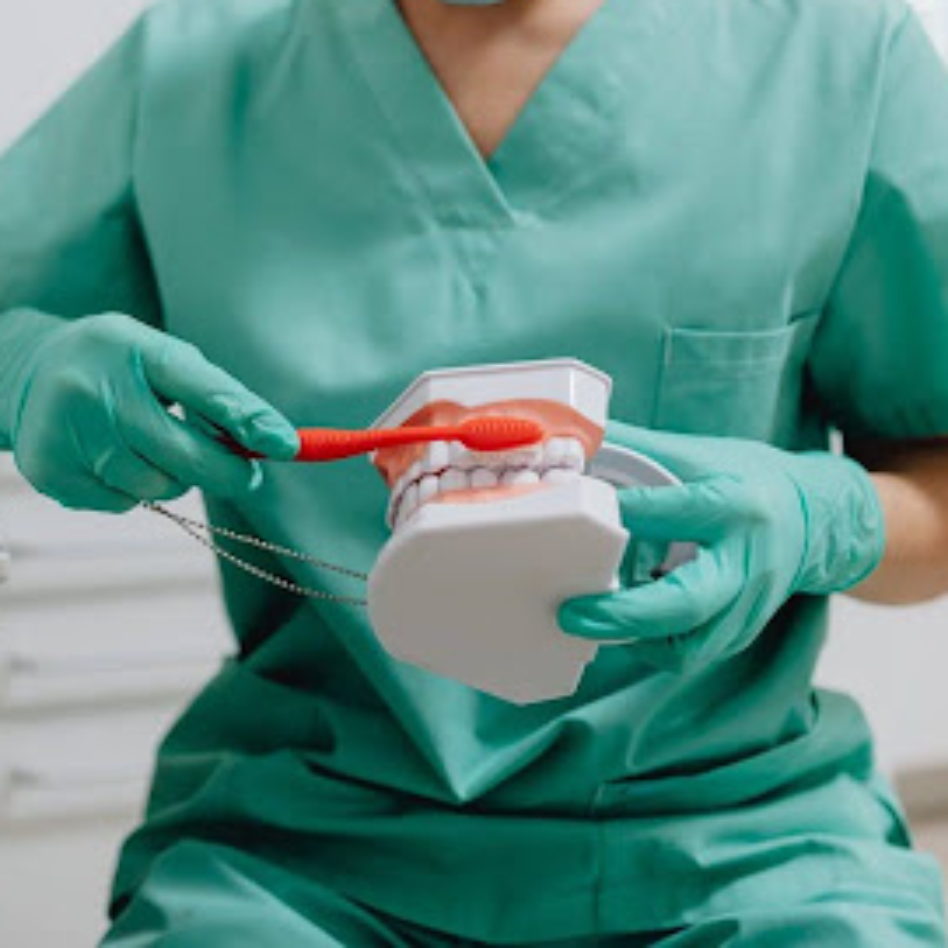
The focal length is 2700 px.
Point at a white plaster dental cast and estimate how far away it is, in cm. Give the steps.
Location: (501, 529)
Edges: (470, 683), (536, 362)
Apparent span = √((536 − 470)² + (683 − 362)²) = 328 px
True span ≈ 16.0 cm
Distance = focal length × true span / apparent span = 2700 × 16.0 / 328 = 131.7 cm
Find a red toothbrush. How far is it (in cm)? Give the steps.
Location: (418, 435)
Edges: (236, 449), (540, 428)
Apparent span = √((540 − 236)² + (449 − 428)²) = 305 px
True span ≈ 14.8 cm
Distance = focal length × true span / apparent span = 2700 × 14.8 / 305 = 131.0 cm
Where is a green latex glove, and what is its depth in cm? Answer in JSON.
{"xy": [110, 411], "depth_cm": 141.2}
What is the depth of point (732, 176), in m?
1.546
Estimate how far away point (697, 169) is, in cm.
155.0
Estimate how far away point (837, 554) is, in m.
1.449
